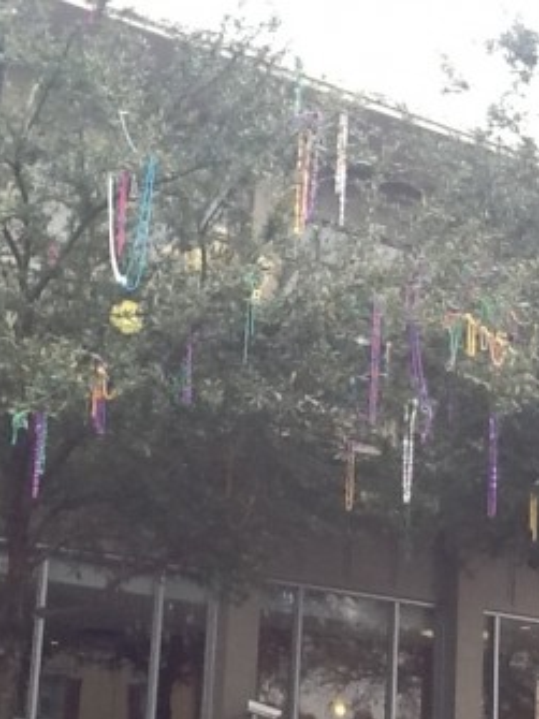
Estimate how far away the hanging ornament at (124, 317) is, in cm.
916.4
